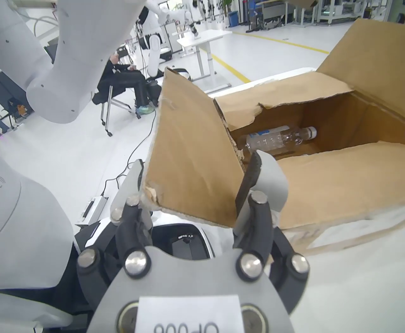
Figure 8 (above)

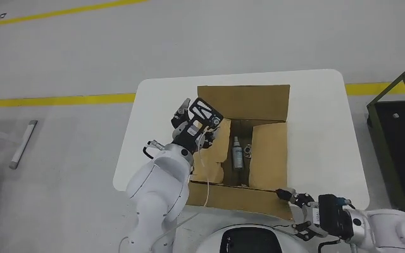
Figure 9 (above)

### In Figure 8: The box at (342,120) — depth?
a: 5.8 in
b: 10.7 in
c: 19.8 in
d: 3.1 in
b

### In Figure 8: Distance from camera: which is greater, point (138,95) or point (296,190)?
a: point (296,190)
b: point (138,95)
b

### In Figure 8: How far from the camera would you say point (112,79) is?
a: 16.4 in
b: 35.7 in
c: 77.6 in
c

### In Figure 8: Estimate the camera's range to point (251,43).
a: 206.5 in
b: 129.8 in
b

